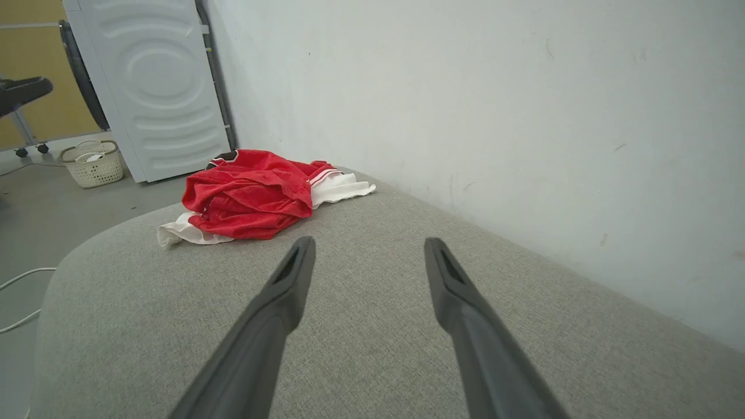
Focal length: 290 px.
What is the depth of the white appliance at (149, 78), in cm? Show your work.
True span ≈ 50.8 cm
Edge pixels: (97, 97), (207, 57)
Apparent span = √((207 − 97)² + (97 − 57)²) = 117 px
Depth = focal length × true span / apparent span = 290 × 50.8 / 117 = 125.9 cm
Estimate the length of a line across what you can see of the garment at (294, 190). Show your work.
True span ≈ 29.0 cm
Edge pixels: (182, 201), (370, 183)
Apparent span = √((370 − 182)² + (201 − 183)²) = 189 px
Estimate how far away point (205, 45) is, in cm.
140.0
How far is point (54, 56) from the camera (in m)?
1.413
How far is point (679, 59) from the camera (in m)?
0.280
